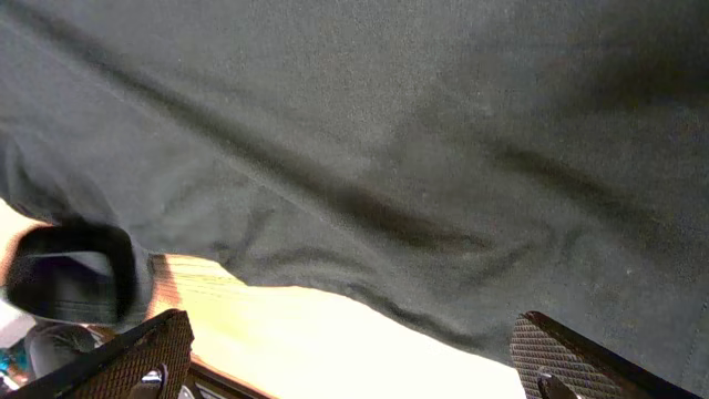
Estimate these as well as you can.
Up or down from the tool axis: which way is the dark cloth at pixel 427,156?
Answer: Up
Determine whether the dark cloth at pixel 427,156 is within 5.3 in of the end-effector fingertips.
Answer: Yes
